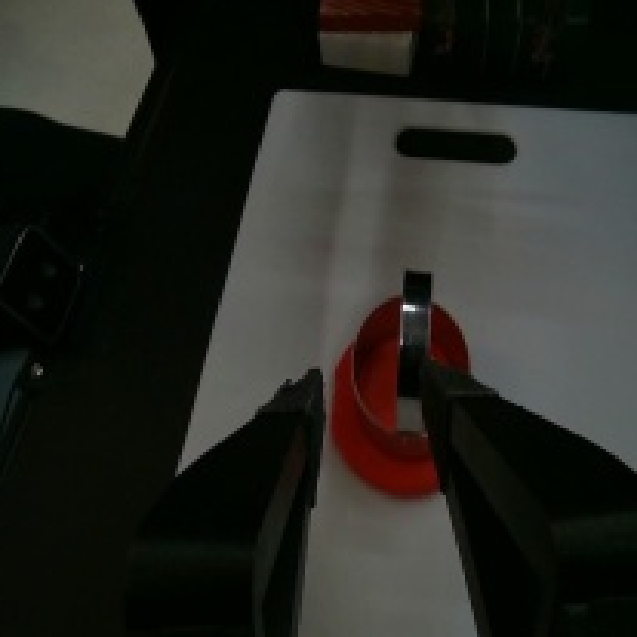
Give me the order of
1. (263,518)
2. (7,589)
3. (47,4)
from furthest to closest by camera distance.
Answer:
(47,4)
(7,589)
(263,518)

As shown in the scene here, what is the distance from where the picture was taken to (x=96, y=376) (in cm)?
30.7

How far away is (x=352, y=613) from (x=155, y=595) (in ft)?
0.60

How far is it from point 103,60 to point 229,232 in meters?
1.56

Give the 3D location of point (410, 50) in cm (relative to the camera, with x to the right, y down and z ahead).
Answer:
(7.1, -15.3, 36.4)

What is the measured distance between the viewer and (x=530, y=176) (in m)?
0.32

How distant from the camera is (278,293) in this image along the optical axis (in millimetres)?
312

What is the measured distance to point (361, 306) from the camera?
0.30 metres

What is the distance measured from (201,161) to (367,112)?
129mm

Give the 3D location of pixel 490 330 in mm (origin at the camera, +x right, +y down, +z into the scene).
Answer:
(102, 5, 280)

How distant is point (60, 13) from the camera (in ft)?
5.80

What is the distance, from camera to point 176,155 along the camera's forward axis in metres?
0.38

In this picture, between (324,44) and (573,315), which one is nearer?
(573,315)

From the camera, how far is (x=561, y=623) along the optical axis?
0.221 ft

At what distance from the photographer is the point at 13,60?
1691 mm

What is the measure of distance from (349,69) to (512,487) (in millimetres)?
351

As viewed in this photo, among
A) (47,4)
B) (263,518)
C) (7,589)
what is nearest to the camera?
(263,518)

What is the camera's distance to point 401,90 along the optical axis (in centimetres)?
36.8

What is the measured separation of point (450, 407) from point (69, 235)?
32.9 cm

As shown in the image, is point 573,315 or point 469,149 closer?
point 573,315

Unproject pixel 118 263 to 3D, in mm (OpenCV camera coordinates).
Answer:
(-138, -29, 341)

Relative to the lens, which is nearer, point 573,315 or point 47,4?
point 573,315

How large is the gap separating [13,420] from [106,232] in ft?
0.36
